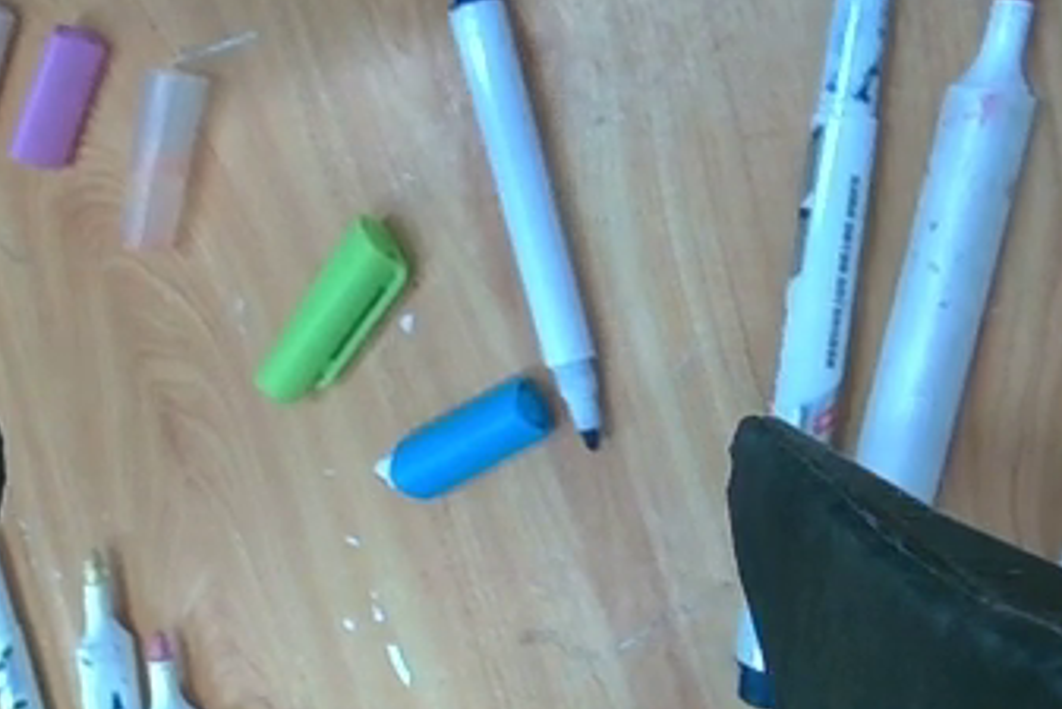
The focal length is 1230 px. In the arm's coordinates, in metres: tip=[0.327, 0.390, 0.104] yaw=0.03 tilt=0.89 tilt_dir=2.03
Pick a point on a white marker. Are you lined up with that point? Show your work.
White marker: at (524, 209)
Where the gripper would land if lowered vertically: (572, 367)
Gap right in the image ≈ -0.009 m
Gap up in the image ≈ 0.027 m
Image right, in the arm's axes = (cos(yaw), sin(yaw)) = (cos(0.03), sin(0.03)) = (1.000, 0.030)
Image up, in the arm's axes = (-sin(yaw), cos(yaw)) = (-0.030, 1.000)
Move = gap right * image right + gap up * image up = -0.009 * (1.000, 0.030) + 0.027 * (-0.030, 1.000) = (-0.010, 0.027) m
Target = tip + move = (0.327, 0.390) + (-0.010, 0.027) = (0.317, 0.417) m
Distance to move = sqrt((-0.010)^2 + 0.027^2) = 0.029 m
Lined up (within 0.02 m)? 0.029 >= 0.02, so no
